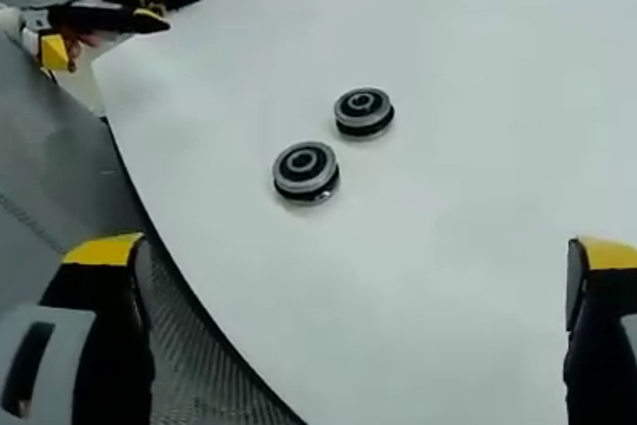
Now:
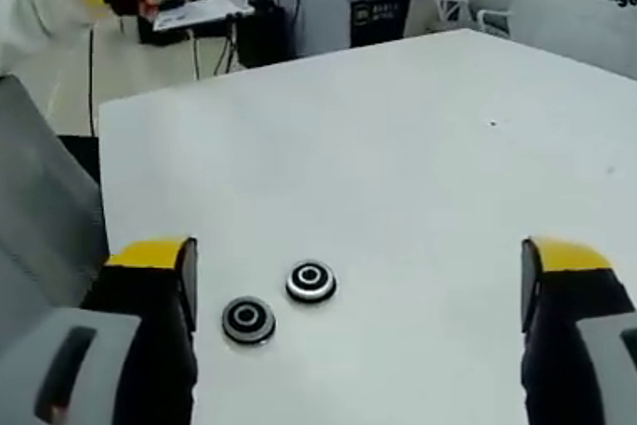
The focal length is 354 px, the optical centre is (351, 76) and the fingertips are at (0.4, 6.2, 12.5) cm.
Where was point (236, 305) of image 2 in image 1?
[288, 153]
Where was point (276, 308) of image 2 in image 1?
[334, 147]
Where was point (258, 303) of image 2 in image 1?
[313, 146]
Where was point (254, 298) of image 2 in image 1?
[308, 142]
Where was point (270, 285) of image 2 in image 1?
[315, 132]
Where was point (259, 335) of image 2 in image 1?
[320, 183]
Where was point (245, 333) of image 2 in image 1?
[303, 183]
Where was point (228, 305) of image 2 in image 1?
[278, 156]
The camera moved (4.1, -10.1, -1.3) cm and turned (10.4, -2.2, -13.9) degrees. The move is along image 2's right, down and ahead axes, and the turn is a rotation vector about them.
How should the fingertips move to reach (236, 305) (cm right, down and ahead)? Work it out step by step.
Same point in image 1: (288, 153)
Lens distortion: too large to triangulate
Depth by eye ≈ 22.7 cm
Right of the camera ≈ -9.1 cm
Down from the camera ≈ 18.2 cm
Offset = (right, down, depth) - fingertips = (-9.1, 18.2, 22.7) - (0.4, 6.2, 12.5) = (-9.5, 12.0, 10.2) cm
Is that point where the fingertips would close? no
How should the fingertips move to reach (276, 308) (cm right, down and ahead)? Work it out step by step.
Same point in image 1: (334, 147)
Lens distortion: too large to triangulate
Depth by eye ≈ 24.6 cm
Right of the camera ≈ -6.3 cm
Down from the camera ≈ 19.5 cm
Offset = (right, down, depth) - fingertips = (-6.3, 19.5, 24.6) - (0.4, 6.2, 12.5) = (-6.7, 13.3, 12.1) cm
Is that point where the fingertips would close? no
